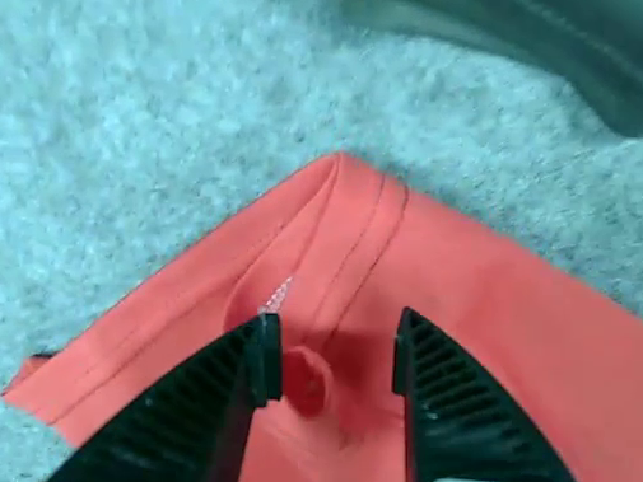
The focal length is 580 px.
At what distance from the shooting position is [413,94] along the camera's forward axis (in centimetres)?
14.3

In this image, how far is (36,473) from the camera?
221 mm

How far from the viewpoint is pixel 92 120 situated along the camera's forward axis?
0.486ft

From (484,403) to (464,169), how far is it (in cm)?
7.2

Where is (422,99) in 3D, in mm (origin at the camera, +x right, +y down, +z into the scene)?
(25, -35, 144)

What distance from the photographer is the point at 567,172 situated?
155 millimetres

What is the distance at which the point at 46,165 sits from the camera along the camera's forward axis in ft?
0.508

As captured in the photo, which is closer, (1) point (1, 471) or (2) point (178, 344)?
(2) point (178, 344)

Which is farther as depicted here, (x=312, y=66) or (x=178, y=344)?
(x=178, y=344)

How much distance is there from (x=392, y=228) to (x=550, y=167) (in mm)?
45

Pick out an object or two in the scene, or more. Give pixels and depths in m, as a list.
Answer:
- dark grey-green garment (548, 15): 0.119 m
- red shirt (484, 322): 0.156 m

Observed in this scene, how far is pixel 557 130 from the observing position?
0.487 ft

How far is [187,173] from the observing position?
15.5 cm

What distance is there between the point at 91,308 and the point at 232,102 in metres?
0.082

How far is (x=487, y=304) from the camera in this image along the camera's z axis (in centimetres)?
15.5

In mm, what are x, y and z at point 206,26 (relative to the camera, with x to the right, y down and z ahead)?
(-27, -50, 135)

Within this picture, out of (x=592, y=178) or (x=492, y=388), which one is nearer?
(x=492, y=388)

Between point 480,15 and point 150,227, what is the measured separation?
0.102 m
